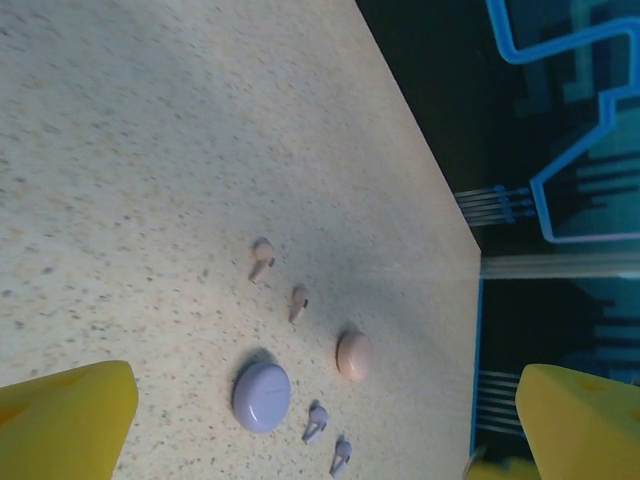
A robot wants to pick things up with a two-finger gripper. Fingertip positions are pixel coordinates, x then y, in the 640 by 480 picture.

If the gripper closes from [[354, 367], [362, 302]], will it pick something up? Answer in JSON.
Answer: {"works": false, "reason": "finger_hits_object"}

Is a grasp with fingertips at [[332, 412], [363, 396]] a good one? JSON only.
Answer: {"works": false, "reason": "misses"}

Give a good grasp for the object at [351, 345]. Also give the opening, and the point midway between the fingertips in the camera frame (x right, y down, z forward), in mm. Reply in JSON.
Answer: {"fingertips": [[346, 391], [352, 321]], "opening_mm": 69, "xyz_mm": [30, 119, 398]}

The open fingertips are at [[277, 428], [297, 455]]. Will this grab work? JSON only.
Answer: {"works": false, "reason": "misses"}

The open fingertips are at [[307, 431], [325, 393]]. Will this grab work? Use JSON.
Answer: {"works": false, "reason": "finger_hits_object"}

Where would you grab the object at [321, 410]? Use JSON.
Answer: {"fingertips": [[299, 401], [328, 426]]}

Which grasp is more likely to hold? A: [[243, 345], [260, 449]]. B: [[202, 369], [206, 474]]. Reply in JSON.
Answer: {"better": "A", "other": "misses"}

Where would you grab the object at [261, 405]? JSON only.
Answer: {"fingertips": [[243, 447], [266, 348]]}

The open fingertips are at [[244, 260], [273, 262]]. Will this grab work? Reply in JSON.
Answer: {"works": true}

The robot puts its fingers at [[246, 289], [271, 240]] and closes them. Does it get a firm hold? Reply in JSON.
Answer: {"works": false, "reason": "slips"}

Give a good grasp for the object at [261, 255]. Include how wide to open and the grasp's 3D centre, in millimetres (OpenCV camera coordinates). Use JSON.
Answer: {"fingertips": [[237, 256], [279, 270]], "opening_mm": 47, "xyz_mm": [-47, 19, 304]}

